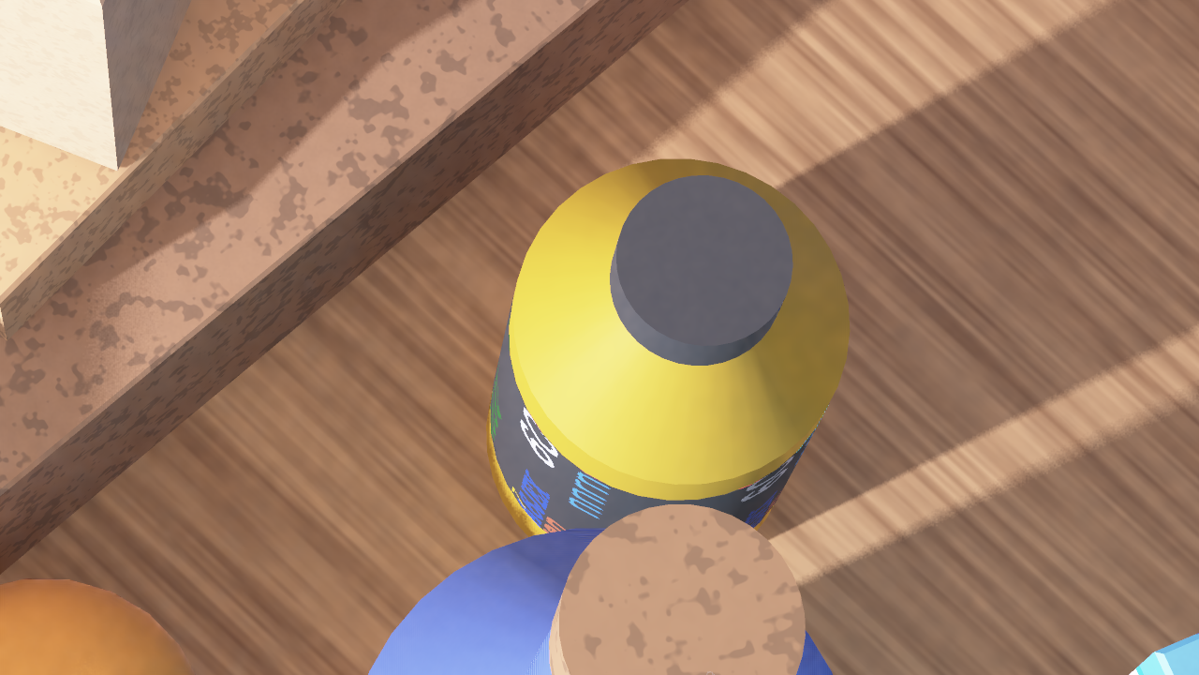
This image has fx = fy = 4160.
Query: So how far away from us is the bottle at pixel (664,350) in this picture (cm)? Format: JSON
Result: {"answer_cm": 71}
Query: Depth reading at the surface at (157,220) (cm)? Format: JSON
Result: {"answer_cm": 77}
Query: Camera-to-surface at (182,249) range (cm)? Format: JSON
Result: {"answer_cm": 76}
Query: What is the distance between the camera and the surface at (88,366) (cm)? Format: JSON
Result: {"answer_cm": 76}
Query: How far into the scene is the surface at (200,370), counting from the camera (cm)? Format: JSON
Result: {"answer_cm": 79}
Query: Quick one: depth of the surface at (285,170) (cm)? Format: JSON
Result: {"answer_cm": 77}
Query: What's the distance from my viewpoint to the surface at (798,570) (cm)? Format: JSON
Result: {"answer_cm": 82}
Query: Find the depth of the surface at (679,494). [cm] Format: JSON
Result: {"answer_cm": 74}
